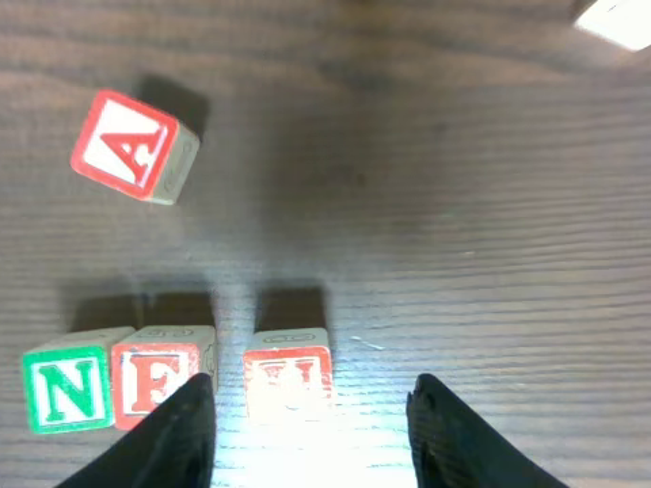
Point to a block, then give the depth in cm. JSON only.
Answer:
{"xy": [136, 145], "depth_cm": 14.7}

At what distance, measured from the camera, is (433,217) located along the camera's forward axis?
182 millimetres

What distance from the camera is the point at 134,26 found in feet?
0.576

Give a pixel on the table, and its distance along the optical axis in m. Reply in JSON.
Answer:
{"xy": [522, 244], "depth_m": 0.184}

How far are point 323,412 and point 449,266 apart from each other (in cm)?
7.8

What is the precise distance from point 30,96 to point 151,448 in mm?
171

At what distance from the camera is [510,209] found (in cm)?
18.3

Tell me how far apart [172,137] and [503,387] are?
162 millimetres

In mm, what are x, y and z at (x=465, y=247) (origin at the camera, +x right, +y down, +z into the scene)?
(57, 1, 183)

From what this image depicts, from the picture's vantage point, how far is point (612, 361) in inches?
7.34

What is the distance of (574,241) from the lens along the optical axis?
0.605ft

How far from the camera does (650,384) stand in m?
0.187

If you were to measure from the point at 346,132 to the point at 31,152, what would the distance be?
0.425 feet

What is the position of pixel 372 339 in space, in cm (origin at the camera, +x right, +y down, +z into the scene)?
(1.9, 3.9, 18.2)

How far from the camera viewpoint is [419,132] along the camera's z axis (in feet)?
0.594

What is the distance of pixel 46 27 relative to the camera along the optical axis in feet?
0.572
